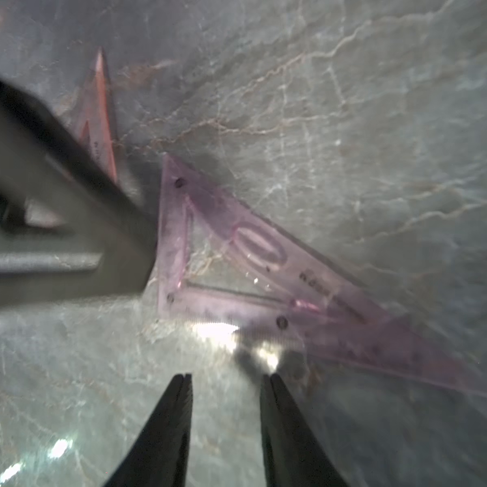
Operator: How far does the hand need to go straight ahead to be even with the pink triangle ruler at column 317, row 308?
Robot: 12 mm
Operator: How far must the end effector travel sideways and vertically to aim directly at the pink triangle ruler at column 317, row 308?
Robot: Right 32 mm, up 26 mm
